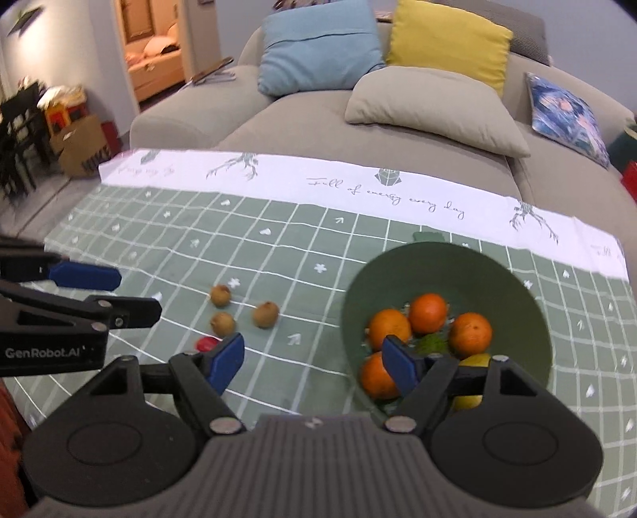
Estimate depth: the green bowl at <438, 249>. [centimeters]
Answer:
28.2 centimeters
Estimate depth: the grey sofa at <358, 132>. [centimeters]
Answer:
62.2 centimeters
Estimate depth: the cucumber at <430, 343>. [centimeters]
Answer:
24.8 centimeters
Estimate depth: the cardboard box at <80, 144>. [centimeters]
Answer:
130.4 centimeters
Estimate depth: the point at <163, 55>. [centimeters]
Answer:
260.7 centimeters
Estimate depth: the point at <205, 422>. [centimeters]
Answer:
5.5 centimeters
